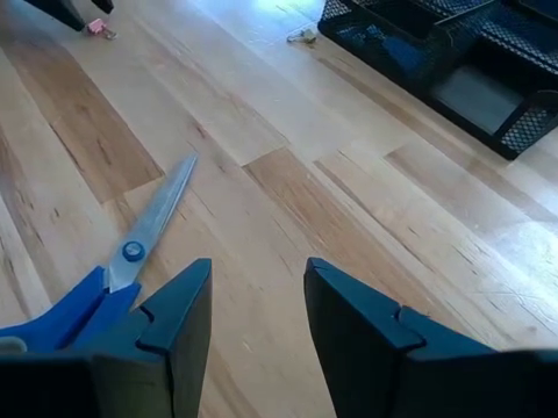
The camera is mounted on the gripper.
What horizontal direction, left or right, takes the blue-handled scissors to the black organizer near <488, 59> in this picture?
Right.
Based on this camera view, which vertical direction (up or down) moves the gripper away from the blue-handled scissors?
Up.
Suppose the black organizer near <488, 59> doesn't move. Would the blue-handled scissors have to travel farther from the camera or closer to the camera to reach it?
Farther.
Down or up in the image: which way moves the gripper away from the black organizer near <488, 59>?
Down.
